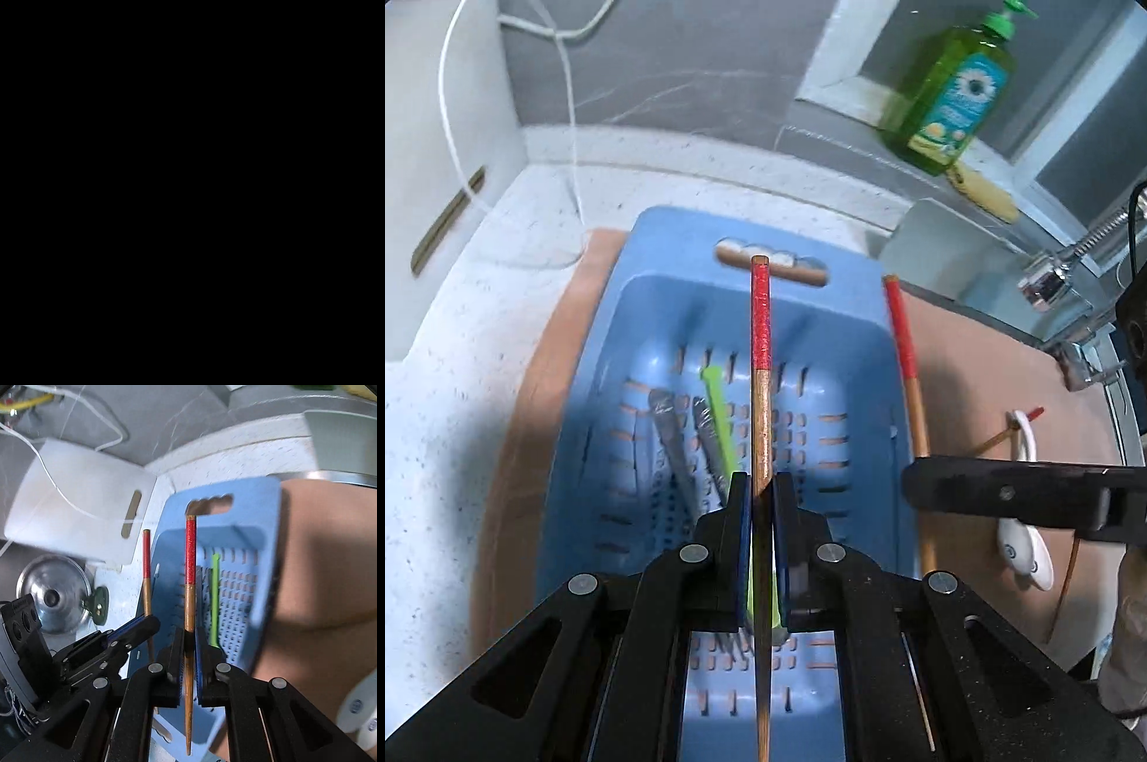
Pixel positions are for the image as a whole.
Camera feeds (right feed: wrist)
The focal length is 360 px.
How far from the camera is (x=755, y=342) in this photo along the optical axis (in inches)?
5.05

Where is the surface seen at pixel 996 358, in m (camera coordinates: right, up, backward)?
(0.250, 0.026, -0.332)

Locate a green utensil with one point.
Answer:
[719,410]

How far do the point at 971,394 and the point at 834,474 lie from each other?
0.160 metres

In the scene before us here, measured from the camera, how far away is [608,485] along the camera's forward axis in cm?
19.3

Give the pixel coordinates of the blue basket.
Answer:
[628,352]

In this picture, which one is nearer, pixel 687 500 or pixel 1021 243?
pixel 687 500

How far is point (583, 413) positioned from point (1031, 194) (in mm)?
724

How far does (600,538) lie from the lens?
17.7 cm

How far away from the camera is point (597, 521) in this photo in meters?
0.176

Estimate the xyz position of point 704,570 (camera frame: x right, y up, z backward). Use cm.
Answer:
(-1.4, -4.3, -7.3)

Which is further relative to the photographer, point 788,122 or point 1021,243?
point 1021,243

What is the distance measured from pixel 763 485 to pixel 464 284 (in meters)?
0.309

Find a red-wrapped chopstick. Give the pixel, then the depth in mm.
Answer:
[761, 376], 125 mm

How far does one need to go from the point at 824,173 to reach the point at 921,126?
13.5 cm

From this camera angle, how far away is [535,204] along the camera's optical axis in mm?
282

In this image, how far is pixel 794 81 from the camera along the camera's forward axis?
264mm

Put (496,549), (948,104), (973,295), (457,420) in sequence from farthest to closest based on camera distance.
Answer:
(973,295), (948,104), (457,420), (496,549)

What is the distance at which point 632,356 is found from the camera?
0.225 metres

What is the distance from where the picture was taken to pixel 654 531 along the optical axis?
19.7 centimetres
